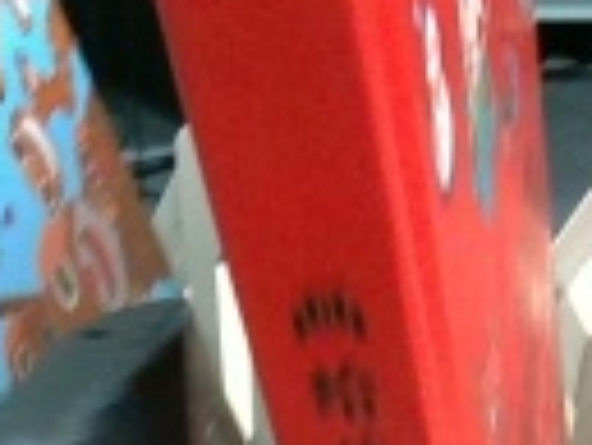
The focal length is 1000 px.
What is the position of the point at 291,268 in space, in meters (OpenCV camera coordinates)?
(0.000, 0.002, 0.052)

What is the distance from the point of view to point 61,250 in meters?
0.172

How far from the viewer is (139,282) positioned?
0.204 metres

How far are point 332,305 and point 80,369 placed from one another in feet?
0.123

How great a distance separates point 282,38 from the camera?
0.047m

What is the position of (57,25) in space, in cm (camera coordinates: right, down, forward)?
(-4.3, -3.6, 19.5)

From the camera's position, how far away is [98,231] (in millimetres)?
190

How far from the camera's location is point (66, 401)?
77 mm

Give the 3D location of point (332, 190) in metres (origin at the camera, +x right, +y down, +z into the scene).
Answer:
(0.002, -0.002, 0.050)

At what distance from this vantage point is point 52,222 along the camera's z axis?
17.2 cm

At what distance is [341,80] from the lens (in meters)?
0.047

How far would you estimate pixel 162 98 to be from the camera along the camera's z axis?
2.080 metres

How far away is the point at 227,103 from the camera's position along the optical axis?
4.9 cm
